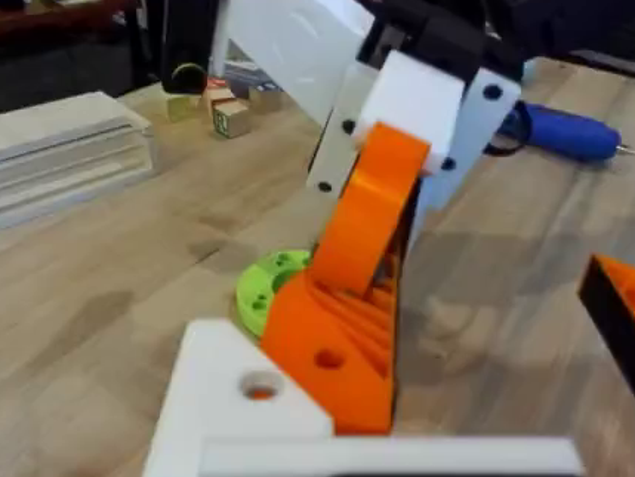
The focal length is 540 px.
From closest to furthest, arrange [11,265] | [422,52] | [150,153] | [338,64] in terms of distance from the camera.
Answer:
[422,52]
[338,64]
[11,265]
[150,153]

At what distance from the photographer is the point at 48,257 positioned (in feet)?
1.452

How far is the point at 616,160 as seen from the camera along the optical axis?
2.036 feet

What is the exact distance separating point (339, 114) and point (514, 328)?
0.780 ft

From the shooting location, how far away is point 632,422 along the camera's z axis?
13.10 inches

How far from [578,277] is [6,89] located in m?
3.068

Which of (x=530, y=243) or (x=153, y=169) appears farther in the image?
(x=153, y=169)

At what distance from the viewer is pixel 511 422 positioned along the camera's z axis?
0.330 m

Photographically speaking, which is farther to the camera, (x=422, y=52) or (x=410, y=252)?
(x=410, y=252)

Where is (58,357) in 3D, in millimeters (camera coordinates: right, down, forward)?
(-171, 79, 359)

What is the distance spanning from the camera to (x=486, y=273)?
447 mm

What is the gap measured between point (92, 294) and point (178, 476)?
0.349 metres

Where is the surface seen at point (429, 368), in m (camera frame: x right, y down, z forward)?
(0.077, 0.088, 0.363)

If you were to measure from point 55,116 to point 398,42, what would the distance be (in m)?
0.417

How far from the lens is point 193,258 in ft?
1.466

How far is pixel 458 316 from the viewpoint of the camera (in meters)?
0.404

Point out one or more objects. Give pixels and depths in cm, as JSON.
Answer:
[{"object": "white slatted block", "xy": [42, 157], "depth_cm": 49.2}, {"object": "lime-green disc", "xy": [261, 288], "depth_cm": 39.2}, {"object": "blue screwdriver", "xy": [572, 131], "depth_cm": 59.7}]

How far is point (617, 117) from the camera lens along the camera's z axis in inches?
28.35
